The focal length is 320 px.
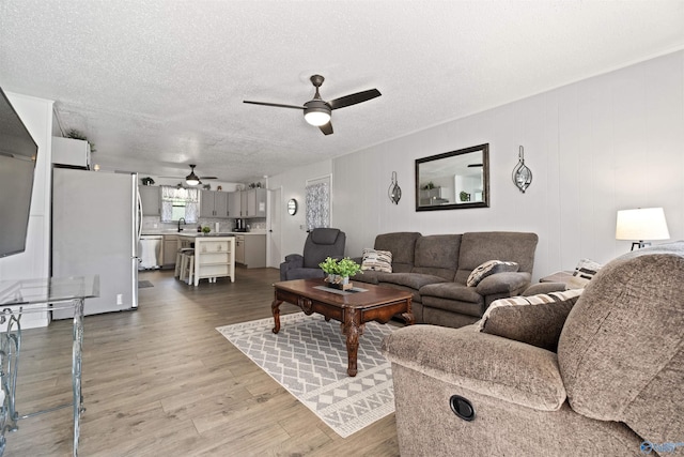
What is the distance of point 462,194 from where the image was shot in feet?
13.2

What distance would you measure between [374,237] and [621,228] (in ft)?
10.8

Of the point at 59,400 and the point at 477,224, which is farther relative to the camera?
the point at 477,224

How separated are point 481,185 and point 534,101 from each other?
40.2 inches

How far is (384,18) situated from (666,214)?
2692 millimetres

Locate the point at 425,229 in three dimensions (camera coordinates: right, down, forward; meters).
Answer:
(1.19, 0.02, 4.46)

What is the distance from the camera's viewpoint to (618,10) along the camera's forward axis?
2057 millimetres

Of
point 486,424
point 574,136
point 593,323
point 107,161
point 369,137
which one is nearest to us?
point 593,323

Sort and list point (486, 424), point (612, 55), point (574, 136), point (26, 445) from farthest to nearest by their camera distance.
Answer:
point (574, 136) > point (612, 55) > point (26, 445) > point (486, 424)

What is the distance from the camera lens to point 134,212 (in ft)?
13.4

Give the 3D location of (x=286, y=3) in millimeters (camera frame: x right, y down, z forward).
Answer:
(-346, -1410, 1980)

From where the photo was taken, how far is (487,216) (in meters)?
3.78

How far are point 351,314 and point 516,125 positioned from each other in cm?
283

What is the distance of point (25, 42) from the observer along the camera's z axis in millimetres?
2406

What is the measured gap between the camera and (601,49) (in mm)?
2521

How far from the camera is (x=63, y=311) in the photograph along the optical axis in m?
3.71

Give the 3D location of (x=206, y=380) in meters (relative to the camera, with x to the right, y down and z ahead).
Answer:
(-0.95, 1.07, 2.22)

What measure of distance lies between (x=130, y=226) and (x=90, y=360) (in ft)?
6.61

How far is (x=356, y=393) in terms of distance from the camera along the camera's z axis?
204cm

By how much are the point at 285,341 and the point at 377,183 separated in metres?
3.12

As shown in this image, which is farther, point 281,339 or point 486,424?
point 281,339

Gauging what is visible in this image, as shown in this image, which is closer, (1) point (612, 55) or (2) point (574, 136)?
(1) point (612, 55)

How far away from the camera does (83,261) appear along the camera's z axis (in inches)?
150
